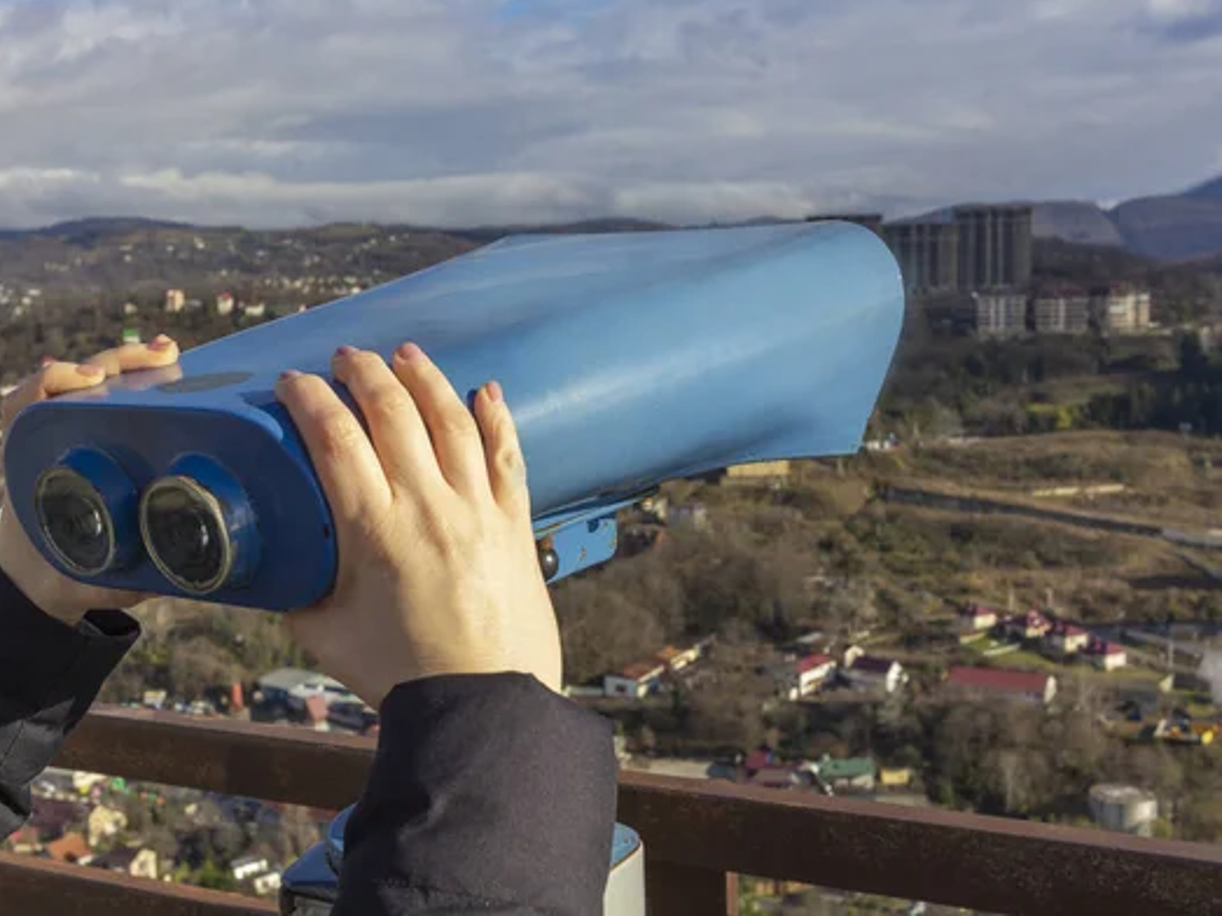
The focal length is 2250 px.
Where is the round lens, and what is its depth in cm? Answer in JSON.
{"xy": [185, 533], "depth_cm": 102.4}
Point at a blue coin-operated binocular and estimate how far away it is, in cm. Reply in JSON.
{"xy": [482, 314], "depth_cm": 120.6}
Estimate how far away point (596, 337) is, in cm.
121.0
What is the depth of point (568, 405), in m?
1.17
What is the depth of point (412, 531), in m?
0.97
